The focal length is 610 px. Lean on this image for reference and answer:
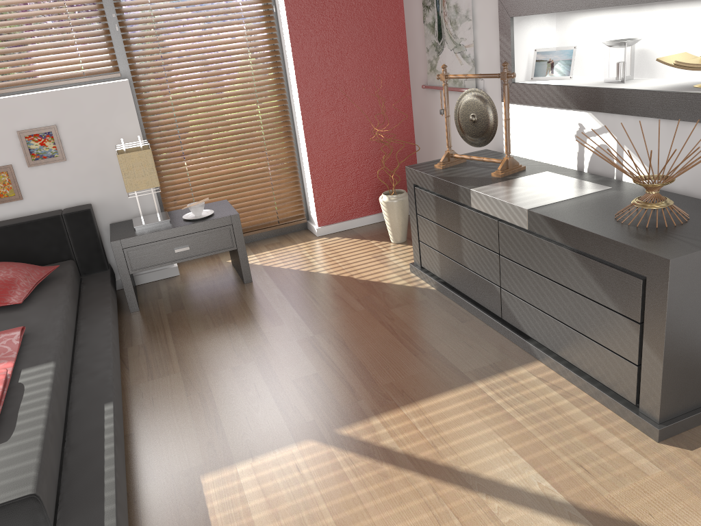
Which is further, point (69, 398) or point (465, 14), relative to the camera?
point (465, 14)

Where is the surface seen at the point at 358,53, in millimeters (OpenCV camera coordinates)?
(51, -1365, 3962)

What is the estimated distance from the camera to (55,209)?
11.5ft

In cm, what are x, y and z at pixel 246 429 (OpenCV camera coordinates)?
(-38, 61, 223)

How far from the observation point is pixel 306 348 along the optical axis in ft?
9.01

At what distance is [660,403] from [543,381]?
0.47 meters

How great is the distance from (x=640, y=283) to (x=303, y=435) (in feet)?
4.01

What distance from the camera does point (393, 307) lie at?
303 cm

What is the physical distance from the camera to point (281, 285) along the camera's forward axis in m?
3.49

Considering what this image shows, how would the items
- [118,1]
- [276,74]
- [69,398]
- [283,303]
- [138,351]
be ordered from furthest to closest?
1. [276,74]
2. [118,1]
3. [283,303]
4. [138,351]
5. [69,398]

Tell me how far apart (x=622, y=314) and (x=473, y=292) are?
0.95m

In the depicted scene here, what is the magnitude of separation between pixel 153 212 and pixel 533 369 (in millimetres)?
2439

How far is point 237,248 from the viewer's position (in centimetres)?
350

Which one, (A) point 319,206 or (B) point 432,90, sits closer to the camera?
(B) point 432,90

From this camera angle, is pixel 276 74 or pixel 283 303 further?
pixel 276 74

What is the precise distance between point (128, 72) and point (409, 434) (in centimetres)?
284

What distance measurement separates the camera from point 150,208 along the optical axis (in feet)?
12.1

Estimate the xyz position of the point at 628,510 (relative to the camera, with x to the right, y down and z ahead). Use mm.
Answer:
(762, 680, 1667)

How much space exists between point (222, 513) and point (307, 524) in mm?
280

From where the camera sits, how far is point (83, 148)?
345cm

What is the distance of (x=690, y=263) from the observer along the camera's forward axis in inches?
68.4

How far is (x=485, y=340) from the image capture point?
8.58ft

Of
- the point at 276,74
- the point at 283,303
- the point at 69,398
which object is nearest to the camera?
the point at 69,398
